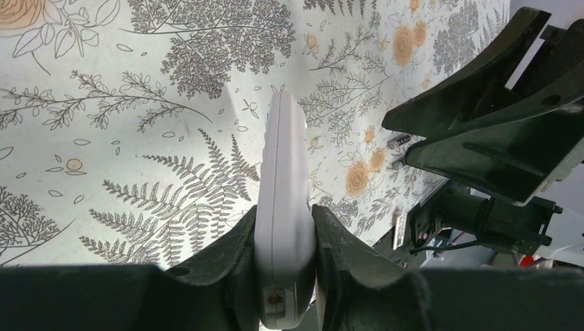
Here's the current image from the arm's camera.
[request] For the spot at pixel (x=211, y=102) and the spot at pixel (x=397, y=255), which is farther from the camera?
Options: the spot at pixel (x=397, y=255) | the spot at pixel (x=211, y=102)
[reply] the spot at pixel (x=397, y=255)
[request] Of the two, the spot at pixel (x=36, y=206) and the spot at pixel (x=359, y=235), which is closest to the camera?
Options: the spot at pixel (x=359, y=235) | the spot at pixel (x=36, y=206)
[reply] the spot at pixel (x=36, y=206)
[request] Report the depth value at the spot at pixel (x=397, y=198).
Options: 439mm | 2751mm | 810mm | 1493mm
[reply] 439mm
[request] The spot at pixel (x=433, y=213) and the spot at pixel (x=211, y=102): distance?
Options: 211mm | 809mm | 413mm
[reply] 413mm
